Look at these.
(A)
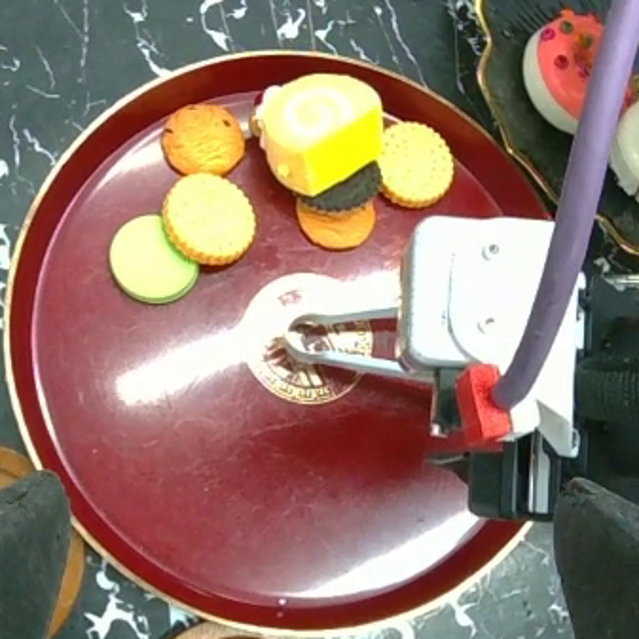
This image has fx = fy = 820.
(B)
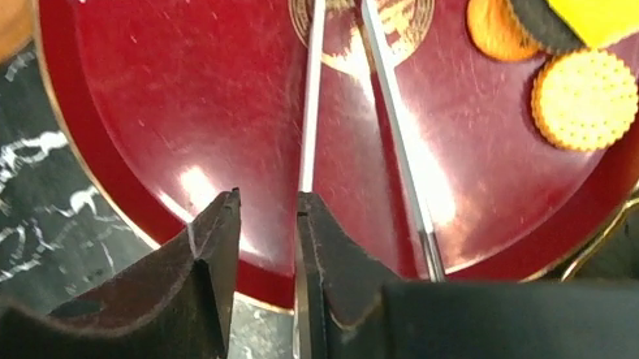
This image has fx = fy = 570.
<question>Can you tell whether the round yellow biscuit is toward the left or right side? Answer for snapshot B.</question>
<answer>Right</answer>
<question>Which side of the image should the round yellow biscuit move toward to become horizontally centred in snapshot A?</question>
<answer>Right</answer>
